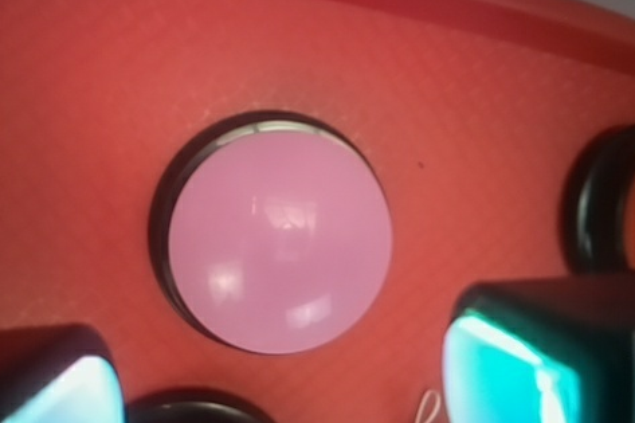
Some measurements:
Operator: Does the pink button measure wider than 4 centimeters across?
Robot: yes
Operator: Distance of the pink button from the lens? Measure in centimeters.
Robot: 14
